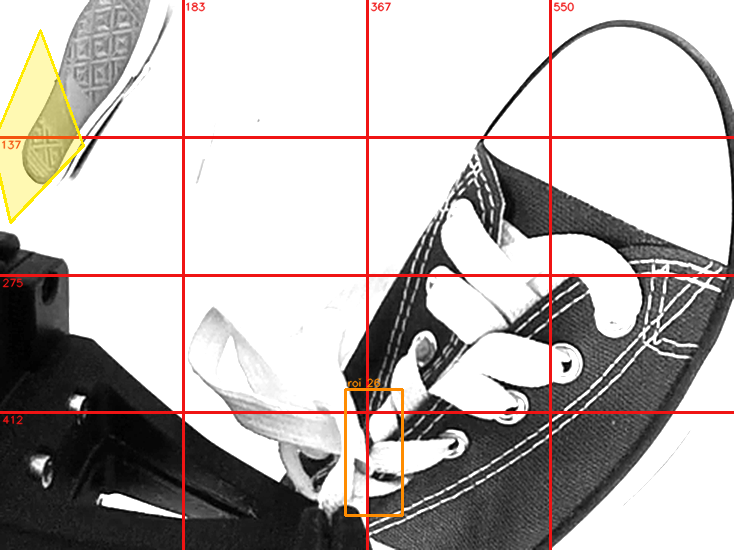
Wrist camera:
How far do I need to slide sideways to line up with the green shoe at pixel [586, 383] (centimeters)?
I'd say 5.5 cm to the right.
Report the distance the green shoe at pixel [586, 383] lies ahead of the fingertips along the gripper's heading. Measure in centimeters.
2.1 cm forward.
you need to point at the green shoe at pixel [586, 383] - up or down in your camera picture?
Up.
